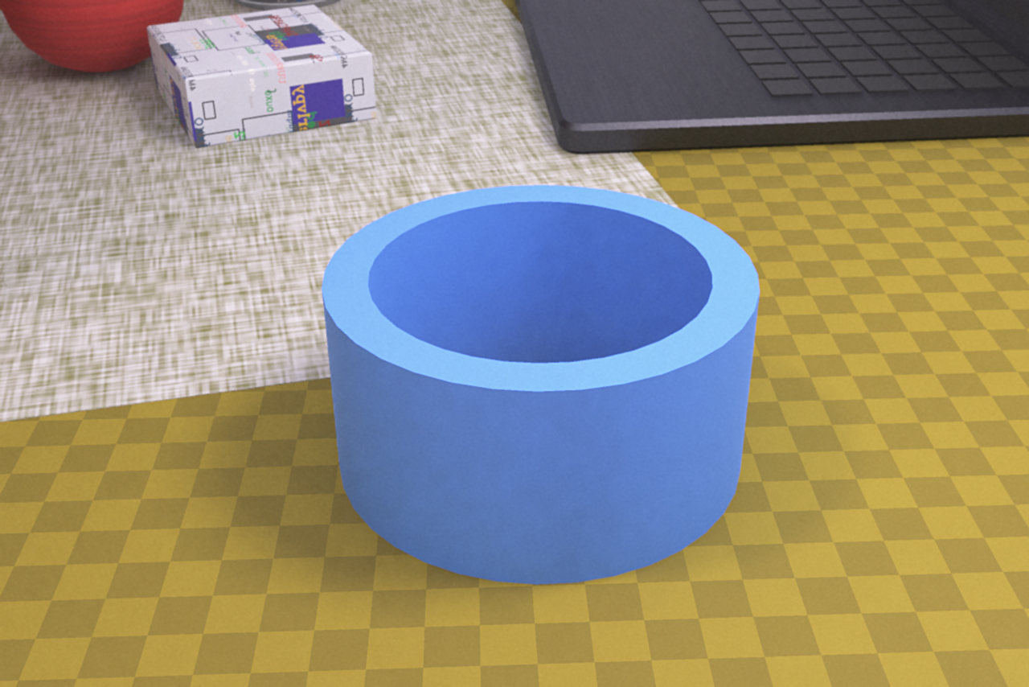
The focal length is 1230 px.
the roll of tape seen at [543, 429] width ... 3.5 in.
the roll of tape seen at [543, 429] z distance from camera ... 9.3 in.
